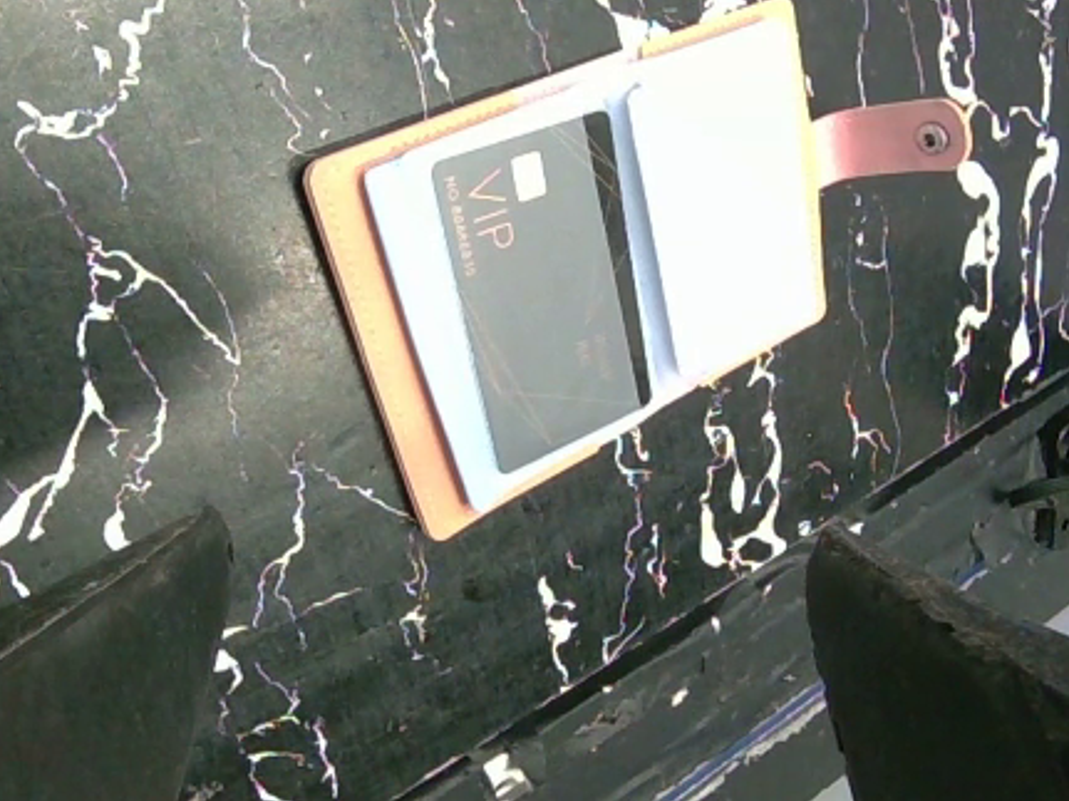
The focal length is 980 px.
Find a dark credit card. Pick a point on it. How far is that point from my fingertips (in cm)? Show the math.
Where the fingertips would meet: pixel (513, 534), depth: about 14.9 cm
Dark credit card: pixel (534, 219), depth: about 24.7 cm
Ahead = object depth - fingertip depth = 24.7 - 14.9 = 9.8 cm
Right of the fingertips: about 0.4 cm
Down from the fingertips: about -6.7 cm
Straight-line distance = sqrt(ahead^2 + right^2 + down^2) = sqrt(9.8^2 + 0.4^2 + (-6.7)^2) = 11.9 cm
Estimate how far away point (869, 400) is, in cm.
36.0
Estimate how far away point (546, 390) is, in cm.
26.4
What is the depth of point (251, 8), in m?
0.205
